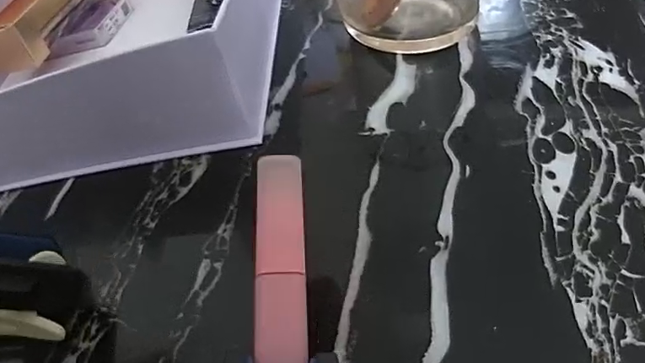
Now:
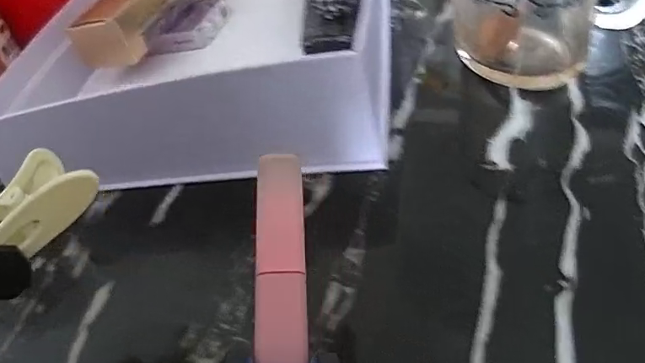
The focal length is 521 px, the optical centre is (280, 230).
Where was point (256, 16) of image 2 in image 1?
[154, 10]
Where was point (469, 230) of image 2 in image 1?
[341, 198]
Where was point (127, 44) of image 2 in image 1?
[29, 48]
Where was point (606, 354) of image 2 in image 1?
[487, 314]
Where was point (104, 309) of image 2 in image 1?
hidden
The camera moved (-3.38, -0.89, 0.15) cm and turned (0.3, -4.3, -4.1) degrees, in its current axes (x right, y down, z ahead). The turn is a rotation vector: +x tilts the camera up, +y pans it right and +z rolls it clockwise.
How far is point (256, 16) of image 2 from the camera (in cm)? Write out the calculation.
Same point in image 1: (154, 10)
Lens distortion: too large to triangulate
Depth by eye ~ 34.3 cm
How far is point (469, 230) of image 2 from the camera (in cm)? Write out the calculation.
Same point in image 1: (341, 198)
Lens distortion: too large to triangulate
Depth by eye ~ 18.8 cm
